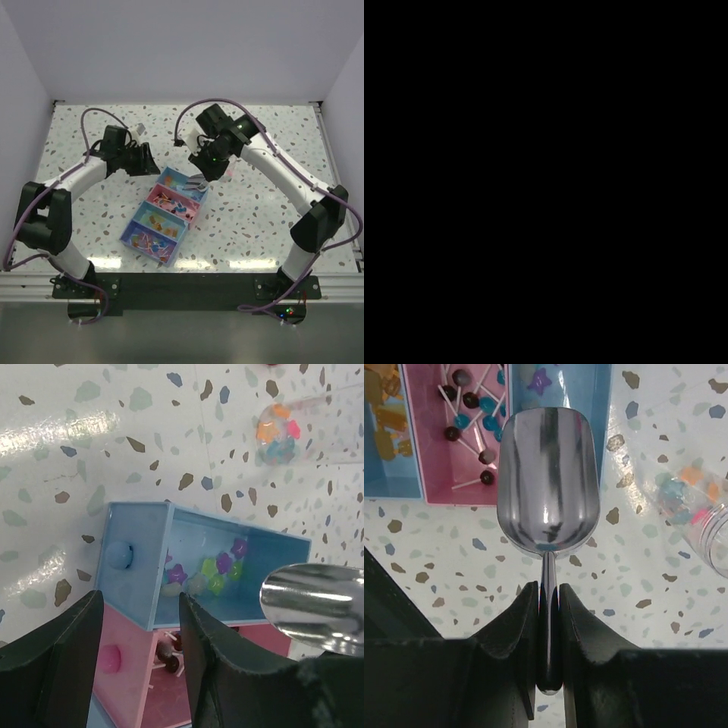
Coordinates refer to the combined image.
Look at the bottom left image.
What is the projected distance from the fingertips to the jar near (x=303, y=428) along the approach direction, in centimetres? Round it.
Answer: 18 centimetres forward.
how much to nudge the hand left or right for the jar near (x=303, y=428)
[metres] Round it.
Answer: Around 0.14 metres right.
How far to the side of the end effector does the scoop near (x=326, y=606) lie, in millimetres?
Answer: 125 millimetres right, approximately.
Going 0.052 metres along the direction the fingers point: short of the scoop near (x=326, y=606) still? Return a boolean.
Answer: False
